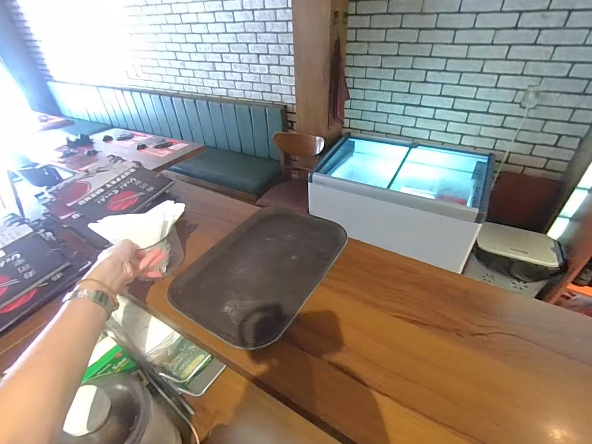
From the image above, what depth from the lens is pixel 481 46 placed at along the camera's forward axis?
1548mm

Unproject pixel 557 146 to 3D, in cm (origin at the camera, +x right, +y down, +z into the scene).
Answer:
(150.8, -43.2, 159.4)

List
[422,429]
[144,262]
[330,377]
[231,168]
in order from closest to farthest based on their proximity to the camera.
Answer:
1. [422,429]
2. [330,377]
3. [144,262]
4. [231,168]

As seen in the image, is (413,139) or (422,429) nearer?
(422,429)

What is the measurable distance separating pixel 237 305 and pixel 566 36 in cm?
199.4

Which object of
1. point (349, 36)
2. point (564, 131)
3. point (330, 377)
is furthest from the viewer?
point (349, 36)

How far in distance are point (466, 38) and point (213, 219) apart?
5.761 ft

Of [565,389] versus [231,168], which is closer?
[565,389]

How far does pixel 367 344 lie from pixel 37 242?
2.266 ft

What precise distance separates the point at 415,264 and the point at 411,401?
263mm

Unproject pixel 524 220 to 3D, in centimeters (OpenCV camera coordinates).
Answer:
(143.3, -1.0, 173.2)

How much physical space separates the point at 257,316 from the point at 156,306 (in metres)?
0.189

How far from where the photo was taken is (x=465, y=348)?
42.4cm

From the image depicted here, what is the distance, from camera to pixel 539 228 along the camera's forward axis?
5.492 ft

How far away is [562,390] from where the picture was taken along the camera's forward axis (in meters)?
0.373

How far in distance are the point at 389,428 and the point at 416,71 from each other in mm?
2000

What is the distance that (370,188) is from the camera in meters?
1.775

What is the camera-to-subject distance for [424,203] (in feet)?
5.227

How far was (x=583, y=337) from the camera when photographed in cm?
42.4

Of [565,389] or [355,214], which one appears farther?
[355,214]

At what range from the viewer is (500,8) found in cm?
141.9

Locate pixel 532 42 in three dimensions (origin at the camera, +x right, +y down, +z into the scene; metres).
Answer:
(1.232, -0.931, 1.452)

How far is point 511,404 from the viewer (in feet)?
1.202
